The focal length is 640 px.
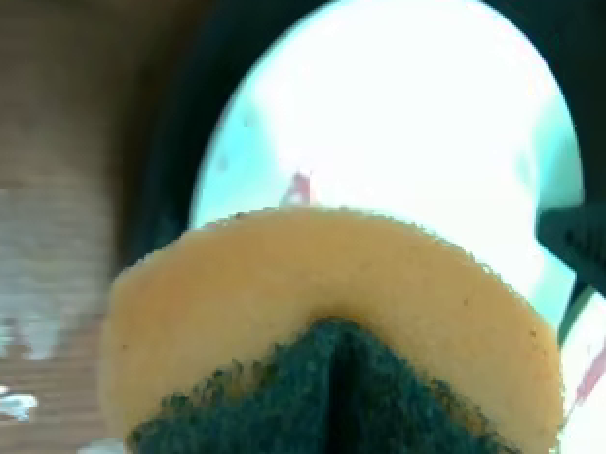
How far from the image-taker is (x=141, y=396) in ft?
0.256

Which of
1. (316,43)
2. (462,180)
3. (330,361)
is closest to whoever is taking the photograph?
(330,361)

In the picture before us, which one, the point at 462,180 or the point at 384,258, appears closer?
the point at 384,258

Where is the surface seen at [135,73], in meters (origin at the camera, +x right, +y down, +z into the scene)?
(-0.053, -0.049, 0.203)

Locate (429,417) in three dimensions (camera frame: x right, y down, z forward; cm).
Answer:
(1.5, 2.2, 7.3)

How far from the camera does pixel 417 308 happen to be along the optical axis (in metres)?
0.080

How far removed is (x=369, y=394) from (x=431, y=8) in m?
0.206

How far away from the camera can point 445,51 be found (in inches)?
9.99

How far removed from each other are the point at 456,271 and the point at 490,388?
0.051 feet

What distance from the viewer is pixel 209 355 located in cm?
7.8

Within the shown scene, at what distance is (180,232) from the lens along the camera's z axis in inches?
8.34

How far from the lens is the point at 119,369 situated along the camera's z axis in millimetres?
80

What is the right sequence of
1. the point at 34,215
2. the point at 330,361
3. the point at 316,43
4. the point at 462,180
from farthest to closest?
the point at 462,180 → the point at 316,43 → the point at 34,215 → the point at 330,361

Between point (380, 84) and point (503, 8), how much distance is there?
73 mm

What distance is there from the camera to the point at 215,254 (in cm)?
8.4

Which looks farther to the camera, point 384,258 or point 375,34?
point 375,34

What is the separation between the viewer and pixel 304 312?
80mm

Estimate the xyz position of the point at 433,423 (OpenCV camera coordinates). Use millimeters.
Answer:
(15, 23, 73)

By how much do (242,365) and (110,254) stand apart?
0.141 m

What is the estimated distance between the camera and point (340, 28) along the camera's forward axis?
9.02 inches

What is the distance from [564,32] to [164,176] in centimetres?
19.8

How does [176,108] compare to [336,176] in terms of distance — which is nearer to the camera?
[176,108]
